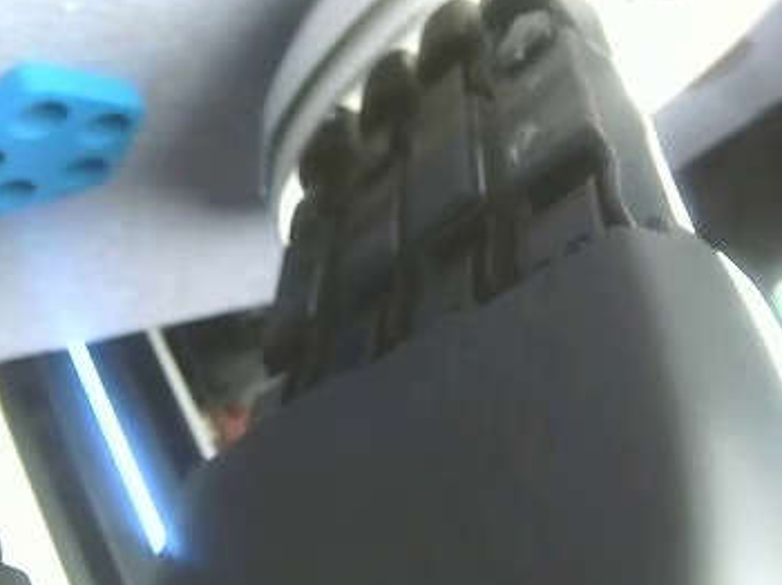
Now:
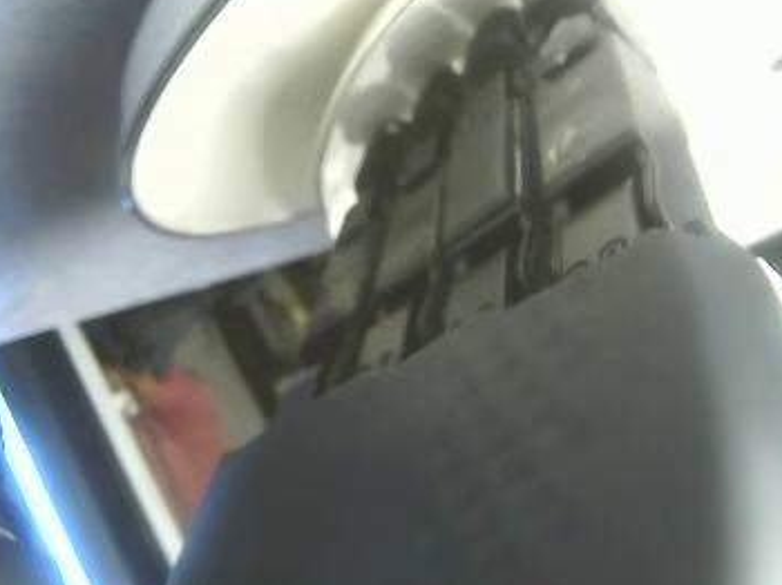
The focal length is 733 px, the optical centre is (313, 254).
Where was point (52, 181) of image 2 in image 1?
[195, 185]
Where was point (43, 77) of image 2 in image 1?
[206, 104]
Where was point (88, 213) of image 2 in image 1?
[213, 215]
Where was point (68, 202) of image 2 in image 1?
[201, 203]
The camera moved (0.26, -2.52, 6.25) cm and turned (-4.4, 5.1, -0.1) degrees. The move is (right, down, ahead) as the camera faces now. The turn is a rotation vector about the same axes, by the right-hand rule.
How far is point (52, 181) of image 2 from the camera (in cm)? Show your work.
Same point in image 1: (195, 185)
Lens distortion: small
With the camera's turn undone = (195, 185) rotated by (4.4, -5.1, 0.1) degrees = (125, 126)
Parallax in x = 125 - 52 = 73 px
Pixels from centre = 125 - 313 = -188 px
Depth = (focal length × move right - pixels from centre × move ahead) / parallax = (733 × 0.26 - (-188) × 6.25) / 73 = (190.58 - (-1175)) / 73 = 1365.58 / 73 = 18.7 cm
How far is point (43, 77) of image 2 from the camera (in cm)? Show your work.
Same point in image 1: (206, 104)
Lens distortion: small
With the camera's turn undone = (206, 104) rotated by (4.4, -5.1, 0.1) degrees = (136, 41)
Parallax in x = 136 - 43 = 93 px
Pixels from centre = 136 - 313 = -177 px
Depth = (focal length × move right - pixels from centre × move ahead) / parallax = (733 × 0.26 - (-177) × 6.25) / 93 = (190.58 - (-1106.25)) / 93 = 1296.83 / 93 = 13.9 cm
